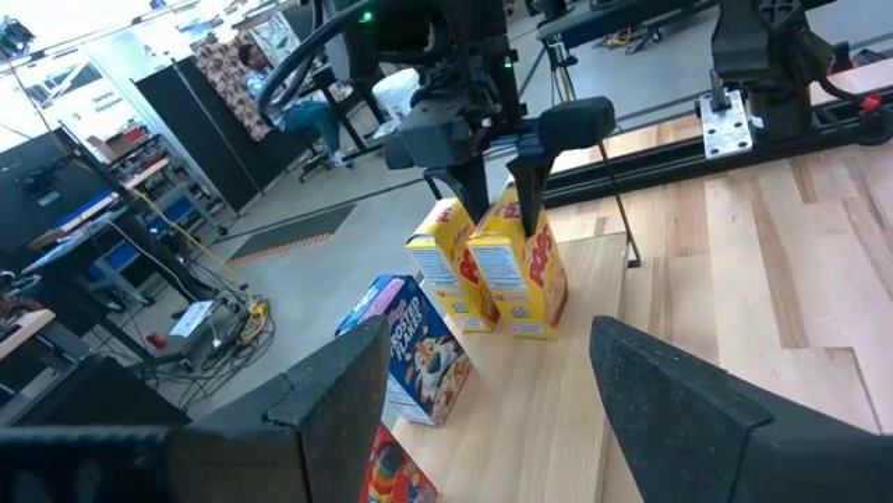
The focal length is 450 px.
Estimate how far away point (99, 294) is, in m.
3.506
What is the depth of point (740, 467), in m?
0.059
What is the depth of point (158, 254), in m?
2.860
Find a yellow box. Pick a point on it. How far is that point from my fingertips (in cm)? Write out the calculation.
Where the fingertips would meet: at (492, 335), depth: about 11.0 cm
Yellow box: at (438, 242), depth: about 40.9 cm
Forward = object depth - fingertip depth = 40.9 - 11.0 = 29.9 cm
Right of the fingertips: about -2.1 cm
Down from the fingertips: about -3.1 cm
Distance = sqrt(forward^2 + right^2 + down^2) = sqrt(29.9^2 + (-2.1)^2 + (-3.1)^2) = 30.1 cm
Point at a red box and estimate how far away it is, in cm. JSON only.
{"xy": [388, 467], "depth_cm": 30.4}
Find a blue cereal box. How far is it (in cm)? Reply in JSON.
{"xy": [429, 358], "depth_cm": 39.1}
